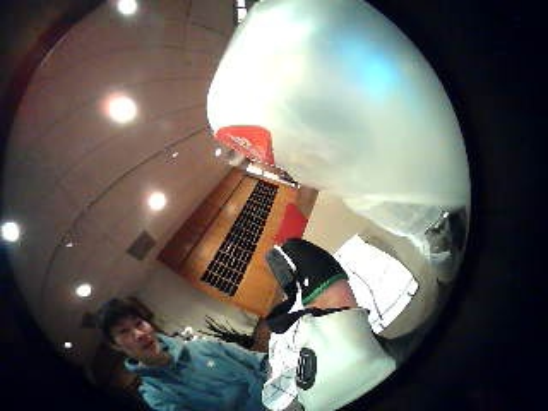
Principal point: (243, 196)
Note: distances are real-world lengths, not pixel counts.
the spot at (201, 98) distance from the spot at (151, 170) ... 184 centimeters
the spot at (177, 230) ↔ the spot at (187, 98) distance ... 327 centimeters
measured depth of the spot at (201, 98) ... 237 centimeters
